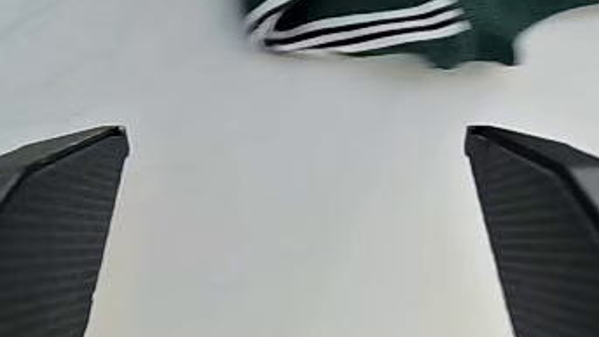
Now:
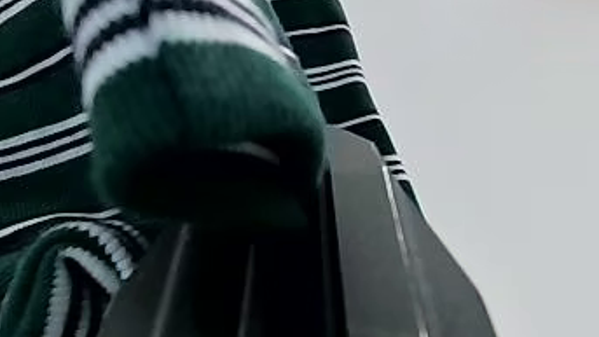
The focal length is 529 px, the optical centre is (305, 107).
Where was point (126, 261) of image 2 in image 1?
on the gripper
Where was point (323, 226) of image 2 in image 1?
on the gripper
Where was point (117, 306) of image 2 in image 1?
on the gripper
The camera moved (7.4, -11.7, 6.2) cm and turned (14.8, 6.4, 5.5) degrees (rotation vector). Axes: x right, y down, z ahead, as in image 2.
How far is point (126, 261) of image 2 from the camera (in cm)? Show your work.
In image 1: it moves with the camera, so can't triangulate
Depth by eye ~ 7.7 cm
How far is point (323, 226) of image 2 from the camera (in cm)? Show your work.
In image 1: it moves with the camera, so can't triangulate
Depth by eye ~ 6.6 cm
